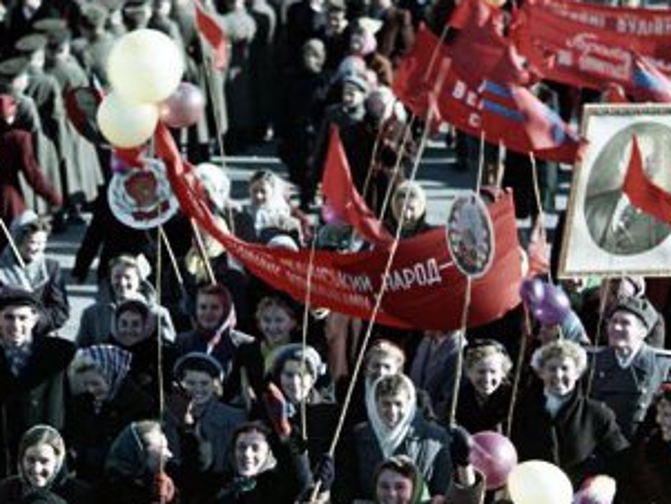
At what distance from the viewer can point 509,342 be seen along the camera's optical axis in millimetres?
12358

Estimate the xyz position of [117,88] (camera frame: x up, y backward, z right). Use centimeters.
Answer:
(60, -1108, -80)

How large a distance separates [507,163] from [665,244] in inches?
321

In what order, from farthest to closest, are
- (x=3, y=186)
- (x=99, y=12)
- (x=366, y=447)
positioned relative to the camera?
(x=99, y=12), (x=3, y=186), (x=366, y=447)

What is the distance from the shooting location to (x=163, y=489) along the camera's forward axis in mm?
9785

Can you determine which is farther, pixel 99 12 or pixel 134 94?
pixel 99 12

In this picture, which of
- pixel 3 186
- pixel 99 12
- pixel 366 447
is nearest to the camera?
pixel 366 447

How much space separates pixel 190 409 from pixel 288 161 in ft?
31.4

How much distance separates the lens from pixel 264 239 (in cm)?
1326

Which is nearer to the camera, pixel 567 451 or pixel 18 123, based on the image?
pixel 567 451

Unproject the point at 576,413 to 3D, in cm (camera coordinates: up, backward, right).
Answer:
(-57, -1086, 85)

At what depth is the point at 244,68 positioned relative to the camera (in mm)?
21105

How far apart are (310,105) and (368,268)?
8564mm

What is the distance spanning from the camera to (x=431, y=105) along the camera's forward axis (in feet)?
42.2

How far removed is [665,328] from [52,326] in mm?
2614

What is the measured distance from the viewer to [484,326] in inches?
487

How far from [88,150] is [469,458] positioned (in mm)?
8628

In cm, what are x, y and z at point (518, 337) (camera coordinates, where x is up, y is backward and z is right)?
(-35, -1234, 74)

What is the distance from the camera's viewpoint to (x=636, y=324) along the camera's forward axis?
11525 millimetres

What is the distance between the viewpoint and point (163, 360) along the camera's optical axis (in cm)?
1150

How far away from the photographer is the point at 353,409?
1109cm

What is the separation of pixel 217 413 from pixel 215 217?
1837mm
